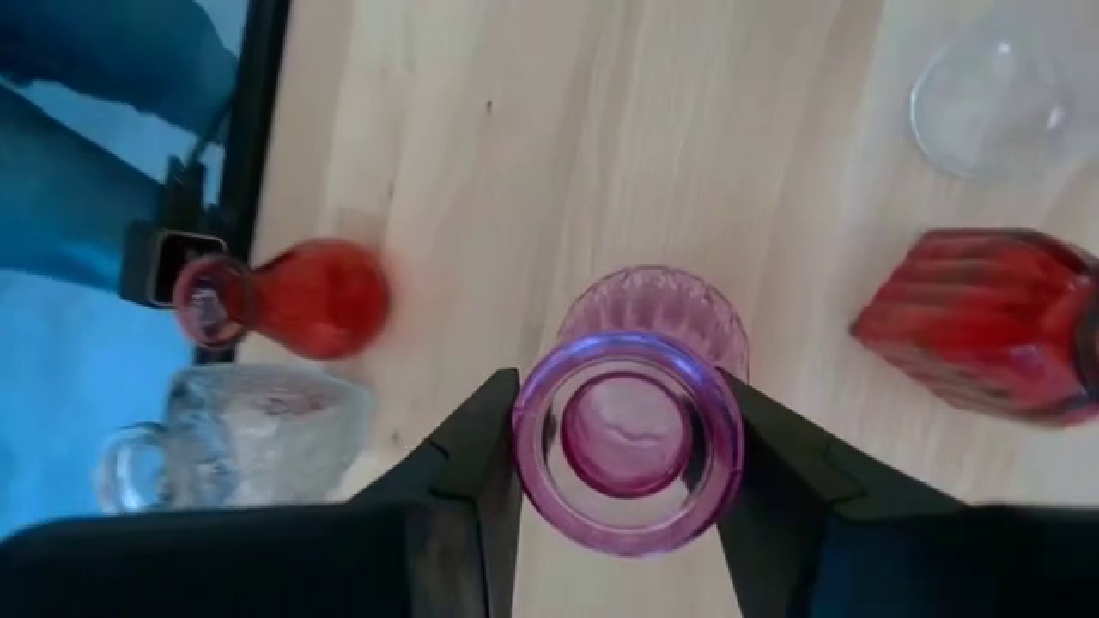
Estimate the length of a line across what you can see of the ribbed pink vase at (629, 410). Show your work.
Physical span ≈ 3.2 cm
Edges: (518, 403), (739, 417)
Apparent span = √((739 − 518)² + (417 − 403)²) = 221 px
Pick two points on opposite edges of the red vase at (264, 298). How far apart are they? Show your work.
Physical span ≈ 10.7 cm
Edges: (174, 298), (388, 298)
Apparent span = 388 − 174 = 214 px
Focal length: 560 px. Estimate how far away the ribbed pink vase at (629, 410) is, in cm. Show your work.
Distance from the camera = focal length × physical span ÷ apparent span = 560 × 3.2 ÷ 221 = 8.1 cm
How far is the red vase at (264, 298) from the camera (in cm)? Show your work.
Distance from the camera = focal length × physical span ÷ apparent span = 560 × 10.7 ÷ 214 = 28.0 cm
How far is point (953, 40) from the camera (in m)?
0.215
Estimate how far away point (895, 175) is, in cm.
22.2
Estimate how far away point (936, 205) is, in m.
0.219
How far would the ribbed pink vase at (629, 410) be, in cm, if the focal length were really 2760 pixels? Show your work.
Distance from the camera = focal length × physical span ÷ apparent span = 2760 × 3.2 ÷ 221 = 40.0 cm
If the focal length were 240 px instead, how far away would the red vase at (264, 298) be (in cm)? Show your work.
Distance from the camera = focal length × physical span ÷ apparent span = 240 × 10.7 ÷ 214 = 12.0 cm
